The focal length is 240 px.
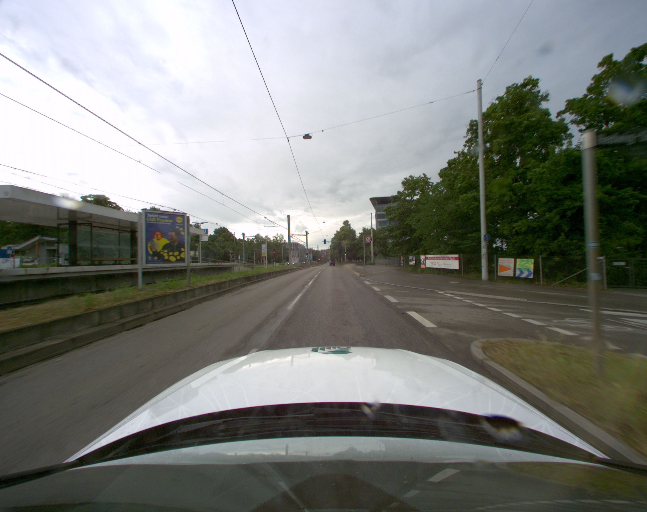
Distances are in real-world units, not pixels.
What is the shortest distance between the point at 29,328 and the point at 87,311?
3.33 feet

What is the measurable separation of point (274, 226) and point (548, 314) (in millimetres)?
30156

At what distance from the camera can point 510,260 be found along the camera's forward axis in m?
13.7

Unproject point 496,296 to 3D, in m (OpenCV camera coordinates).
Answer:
(6.59, 1.63, 9.47)

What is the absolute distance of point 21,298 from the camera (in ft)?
26.9

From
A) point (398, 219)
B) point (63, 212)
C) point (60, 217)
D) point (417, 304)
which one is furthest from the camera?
point (398, 219)

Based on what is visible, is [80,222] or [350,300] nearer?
[350,300]

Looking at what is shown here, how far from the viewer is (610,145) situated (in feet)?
8.95

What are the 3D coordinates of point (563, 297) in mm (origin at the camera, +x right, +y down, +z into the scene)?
(8728, 1584, 8983)

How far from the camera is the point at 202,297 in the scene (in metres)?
8.60

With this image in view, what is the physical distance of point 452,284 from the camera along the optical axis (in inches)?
515

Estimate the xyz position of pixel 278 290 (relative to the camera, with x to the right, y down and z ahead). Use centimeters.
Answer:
(-235, 167, 1149)

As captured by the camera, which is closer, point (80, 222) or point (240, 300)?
point (240, 300)

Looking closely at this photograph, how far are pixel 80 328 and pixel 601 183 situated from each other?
19.8m

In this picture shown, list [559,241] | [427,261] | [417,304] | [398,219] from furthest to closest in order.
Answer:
1. [398,219]
2. [427,261]
3. [559,241]
4. [417,304]

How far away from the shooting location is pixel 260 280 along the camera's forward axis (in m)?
15.6

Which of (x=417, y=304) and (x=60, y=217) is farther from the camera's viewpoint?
(x=60, y=217)

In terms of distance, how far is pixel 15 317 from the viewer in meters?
4.44

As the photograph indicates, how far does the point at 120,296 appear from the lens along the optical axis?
612 centimetres

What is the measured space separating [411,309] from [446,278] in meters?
9.75

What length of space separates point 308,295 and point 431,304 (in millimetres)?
4641

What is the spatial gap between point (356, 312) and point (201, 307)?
5024mm

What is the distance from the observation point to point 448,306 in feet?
24.7
